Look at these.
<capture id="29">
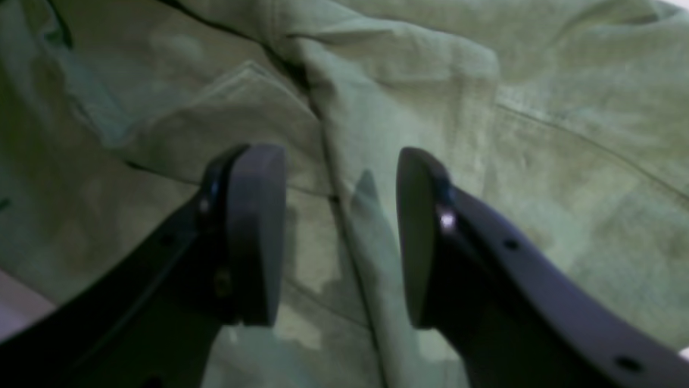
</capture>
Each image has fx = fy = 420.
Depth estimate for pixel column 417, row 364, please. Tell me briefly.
About 5.8 in.

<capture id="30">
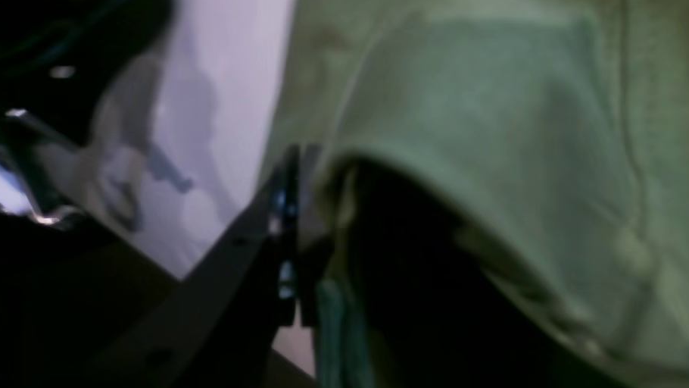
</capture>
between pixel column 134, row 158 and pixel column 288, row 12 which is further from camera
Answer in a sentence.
The more distant is pixel column 134, row 158.

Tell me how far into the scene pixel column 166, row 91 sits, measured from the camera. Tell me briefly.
Estimated at 9.2 in.

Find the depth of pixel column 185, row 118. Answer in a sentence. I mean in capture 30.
Its depth is about 9.2 in.

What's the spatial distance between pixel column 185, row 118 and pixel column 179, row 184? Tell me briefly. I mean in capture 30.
roughly 1.7 in

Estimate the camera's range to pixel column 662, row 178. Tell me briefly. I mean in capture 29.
Around 5.8 in.

